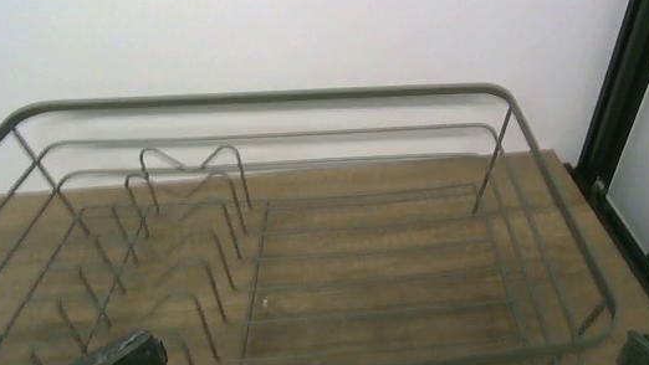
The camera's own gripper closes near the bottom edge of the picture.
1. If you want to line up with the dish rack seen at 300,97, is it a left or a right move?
Left
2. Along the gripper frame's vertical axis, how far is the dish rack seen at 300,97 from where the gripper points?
38mm down
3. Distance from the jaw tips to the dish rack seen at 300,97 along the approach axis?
351mm
